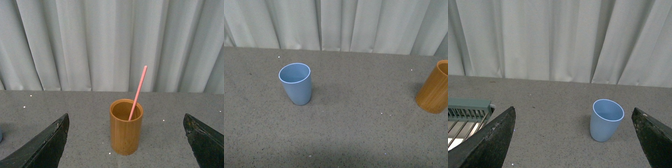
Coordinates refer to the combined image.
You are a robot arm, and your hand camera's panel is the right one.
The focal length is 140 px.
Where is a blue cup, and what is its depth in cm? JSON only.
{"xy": [605, 120], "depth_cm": 32.7}
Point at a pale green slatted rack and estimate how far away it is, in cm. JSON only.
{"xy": [467, 109], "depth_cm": 47.4}
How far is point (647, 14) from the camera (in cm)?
48.7
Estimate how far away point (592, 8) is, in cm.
48.4
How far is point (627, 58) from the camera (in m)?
0.599
